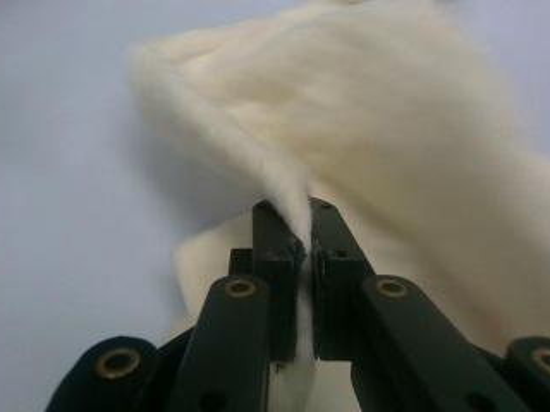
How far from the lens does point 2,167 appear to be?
160mm

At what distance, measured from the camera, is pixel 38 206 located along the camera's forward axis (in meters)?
0.151

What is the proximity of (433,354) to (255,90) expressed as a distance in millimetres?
141

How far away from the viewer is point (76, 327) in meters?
0.128

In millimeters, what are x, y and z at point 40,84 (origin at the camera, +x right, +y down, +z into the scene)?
(-119, -62, 183)

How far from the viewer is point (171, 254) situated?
141 mm

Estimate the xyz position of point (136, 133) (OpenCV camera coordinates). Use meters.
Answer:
(-0.064, -0.034, 0.169)

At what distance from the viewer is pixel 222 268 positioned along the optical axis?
12.3 centimetres

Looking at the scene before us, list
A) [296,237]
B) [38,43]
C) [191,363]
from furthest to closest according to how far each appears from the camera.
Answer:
1. [38,43]
2. [296,237]
3. [191,363]

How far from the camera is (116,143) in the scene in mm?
166

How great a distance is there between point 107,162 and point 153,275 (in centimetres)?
5.9

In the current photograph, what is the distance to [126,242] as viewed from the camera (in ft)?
0.470

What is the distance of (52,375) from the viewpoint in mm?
121

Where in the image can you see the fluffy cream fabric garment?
(427,146)

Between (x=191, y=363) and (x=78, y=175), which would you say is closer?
(x=191, y=363)

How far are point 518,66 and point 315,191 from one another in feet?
0.405

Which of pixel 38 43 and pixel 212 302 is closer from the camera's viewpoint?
pixel 212 302

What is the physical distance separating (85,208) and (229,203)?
0.060 m
